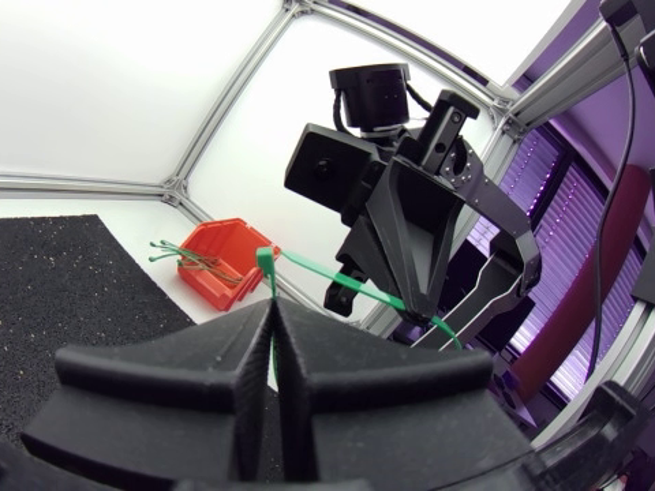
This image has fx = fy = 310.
The camera is separated from the surface at 264,124 by 0.826 m.
A straight line from the surface at 264,124 to the surface at 306,192 would be 0.717 m long.
The z-distance from the camera to the surface at 45,187 is 0.418 m.
